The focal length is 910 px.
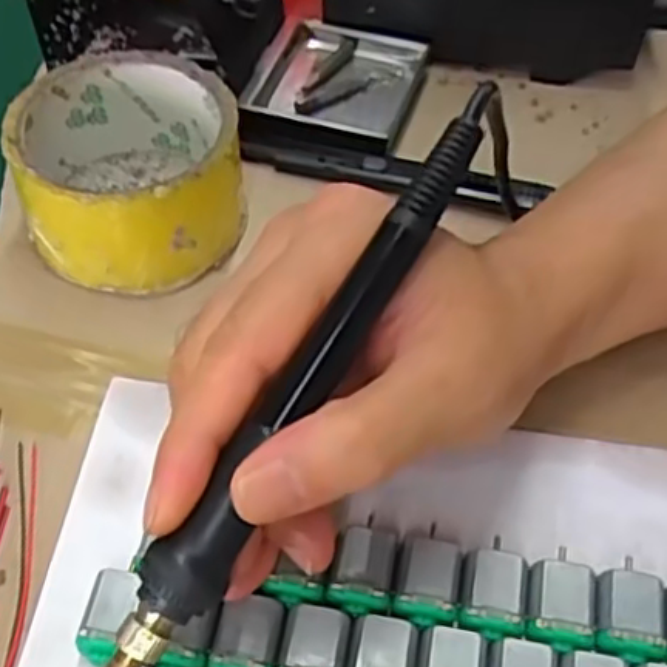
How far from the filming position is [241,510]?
20.9 cm

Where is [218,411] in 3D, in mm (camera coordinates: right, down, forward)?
(-29, 20, 222)

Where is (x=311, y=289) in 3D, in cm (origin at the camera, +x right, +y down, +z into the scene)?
(-0.6, -1.0, 23.3)

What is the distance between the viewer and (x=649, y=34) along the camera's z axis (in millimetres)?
430

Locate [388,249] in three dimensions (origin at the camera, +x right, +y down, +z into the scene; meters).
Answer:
(0.013, -0.020, 0.232)

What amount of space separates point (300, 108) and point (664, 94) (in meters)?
0.162

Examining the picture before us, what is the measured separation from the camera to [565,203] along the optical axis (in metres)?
0.314

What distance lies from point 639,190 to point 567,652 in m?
0.147

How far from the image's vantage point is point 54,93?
1.170 feet

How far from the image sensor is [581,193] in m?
0.314

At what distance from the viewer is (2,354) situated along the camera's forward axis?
325 mm

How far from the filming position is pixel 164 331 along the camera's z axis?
34.1 cm

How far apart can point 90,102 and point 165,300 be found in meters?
0.089

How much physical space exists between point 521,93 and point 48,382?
25.2cm

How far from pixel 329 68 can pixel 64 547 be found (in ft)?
0.810

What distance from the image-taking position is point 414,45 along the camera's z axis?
0.430m

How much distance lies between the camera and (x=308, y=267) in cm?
23.5

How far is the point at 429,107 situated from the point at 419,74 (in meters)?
0.015
